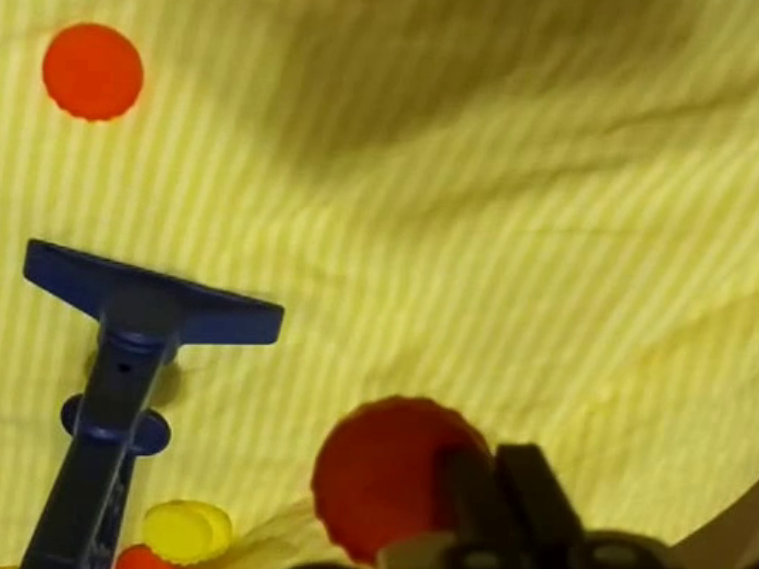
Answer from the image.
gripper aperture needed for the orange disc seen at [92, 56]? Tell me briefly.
Just about 0.032 metres.
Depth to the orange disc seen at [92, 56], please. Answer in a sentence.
The camera is 0.334 metres from the orange disc seen at [92, 56].
